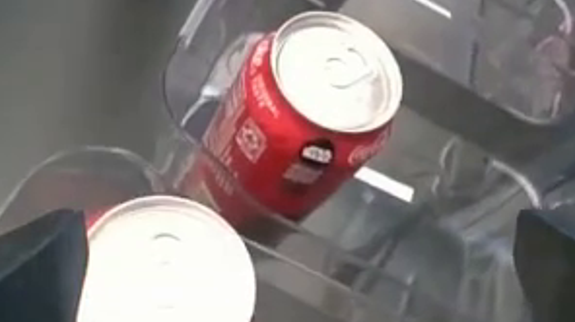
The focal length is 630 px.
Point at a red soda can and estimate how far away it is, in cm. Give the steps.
Position in the image: (298, 130)
Edge pixels: (242, 67), (350, 175)
Size in pixels = sqrt((350 - 242)**2 + (175 - 67)**2) = 153 px
Real size ~ 6.0 cm
Distance = focal length * real size / size in pixels = 630 * 6.0 / 153 = 24.7 cm
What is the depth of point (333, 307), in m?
0.33
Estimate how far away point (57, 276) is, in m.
0.10
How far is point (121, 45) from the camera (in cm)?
37.2
